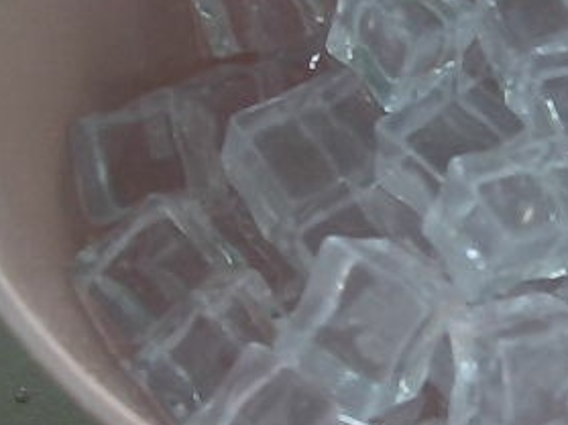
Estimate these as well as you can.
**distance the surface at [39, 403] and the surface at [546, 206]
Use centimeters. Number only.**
12.3

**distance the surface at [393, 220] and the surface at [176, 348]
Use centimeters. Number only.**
5.0

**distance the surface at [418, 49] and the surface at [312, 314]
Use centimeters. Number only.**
6.2

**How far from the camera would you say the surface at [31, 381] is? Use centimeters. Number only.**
22.5

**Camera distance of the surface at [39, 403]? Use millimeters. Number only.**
222

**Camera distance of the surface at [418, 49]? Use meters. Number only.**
0.193

